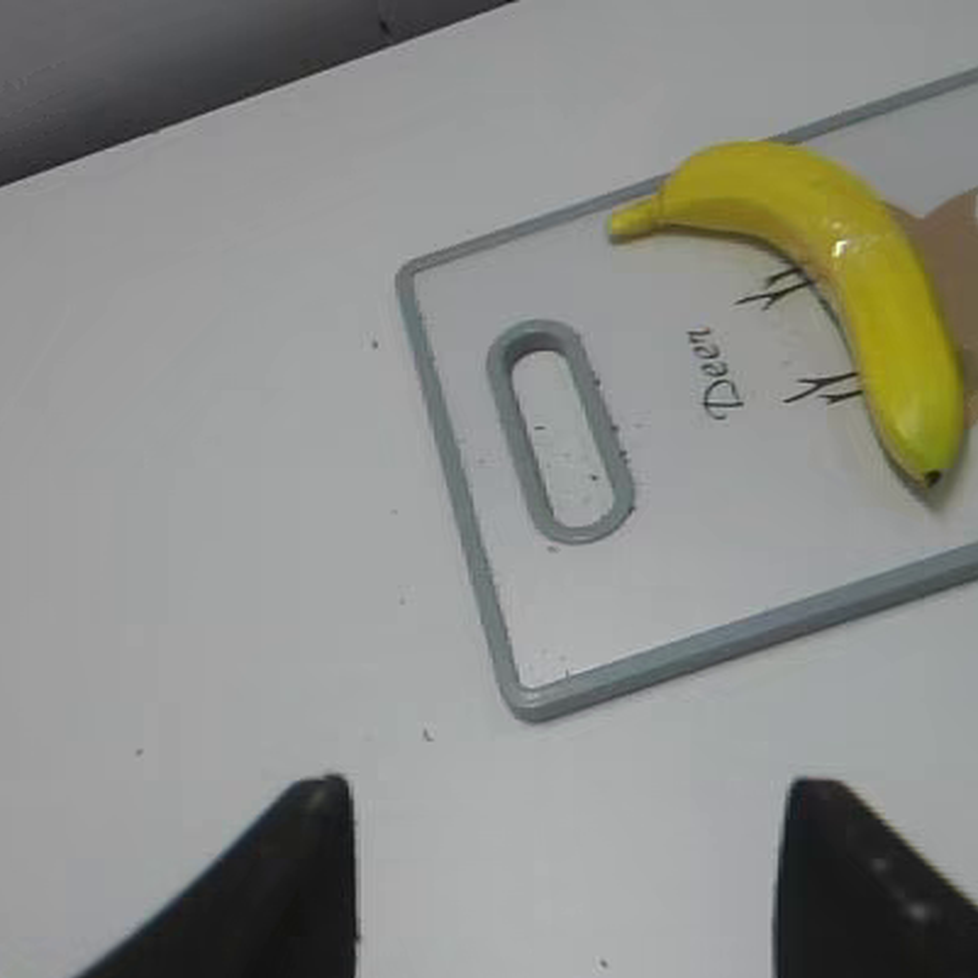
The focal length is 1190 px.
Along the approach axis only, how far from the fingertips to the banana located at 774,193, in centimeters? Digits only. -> 37.8
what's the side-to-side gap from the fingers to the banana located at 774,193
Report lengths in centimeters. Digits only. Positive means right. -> 8.4
